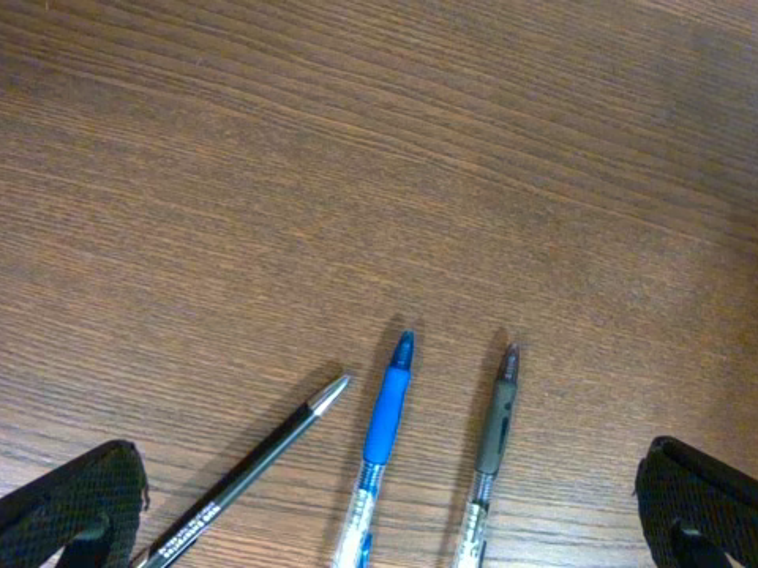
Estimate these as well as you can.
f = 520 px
Query: How far forward, along the gripper's axis, is the black pen seen at (171, 545) from the tips of the jaws (centimetres)?
Result: 6.7 cm
Query: How far forward, along the gripper's axis, is the blue pen seen at (354, 538) from the tips of the jaws (centimetres)?
Result: 7.7 cm
Query: which direction should the robot hand go, and how much, to face the blue pen seen at (354, 538) straight on
[centimetres]
Result: left by 1.8 cm, down by 12.0 cm
Query: The black pen seen at (171, 545) is on the left or the right of the end effector?
Result: left
Query: Quick one: in the hand's frame, is the black pen seen at (171, 545) up or down from the tool line, and how far (centimetres)?
Result: down by 11.3 cm
